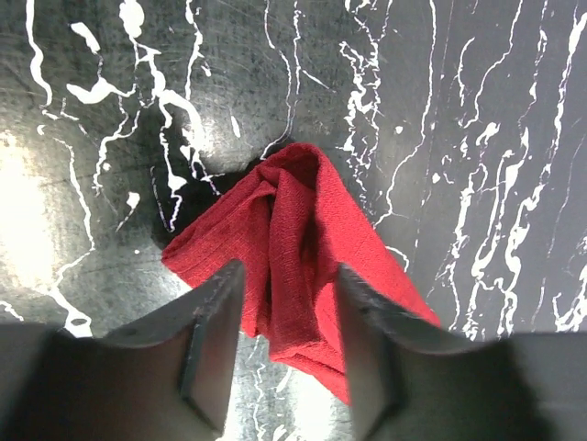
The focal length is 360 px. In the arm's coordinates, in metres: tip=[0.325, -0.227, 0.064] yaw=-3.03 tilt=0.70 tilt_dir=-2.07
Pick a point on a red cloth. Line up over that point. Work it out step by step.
Red cloth: at (290, 220)
Going straight down, the gripper lands at: (277, 258)
Offset right in the picture ~ 0.008 m
Offset up in the picture ~ 0.015 m
Picture right, in the arm's axes = (cos(yaw), sin(yaw)) = (cos(-3.03), sin(-3.03)) = (-0.994, -0.111)
Picture up, in the arm's axes = (-sin(yaw), cos(yaw)) = (0.111, -0.994)
Move = offset right * picture right + offset up * picture up = 0.008 * (-0.994, -0.111) + 0.015 * (0.111, -0.994) = (-0.006, -0.016) m
New position = tip + move = (0.325, -0.227) + (-0.006, -0.016) = (0.319, -0.243) m
Distance to move = sqrt((-0.006)**2 + (-0.016)**2) = 0.017 m
Lined up before the move (within 0.02 m)? 0.017 < 0.02, so yes
